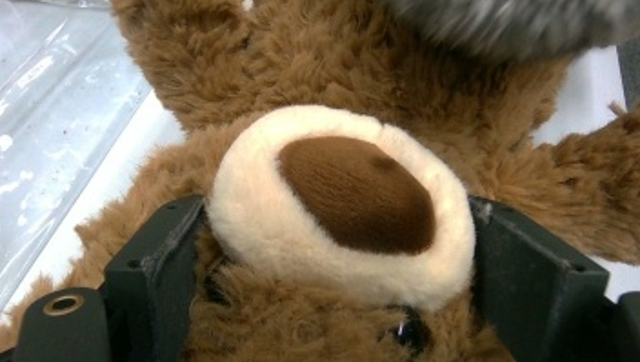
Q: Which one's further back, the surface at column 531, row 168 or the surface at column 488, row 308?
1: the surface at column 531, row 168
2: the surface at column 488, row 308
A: 1
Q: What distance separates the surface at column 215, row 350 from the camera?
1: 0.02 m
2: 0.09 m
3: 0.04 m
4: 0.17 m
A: 2
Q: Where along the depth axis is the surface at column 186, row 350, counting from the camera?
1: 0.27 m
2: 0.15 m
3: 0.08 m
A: 3
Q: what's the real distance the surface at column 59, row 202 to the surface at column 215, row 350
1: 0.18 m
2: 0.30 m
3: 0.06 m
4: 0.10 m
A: 1
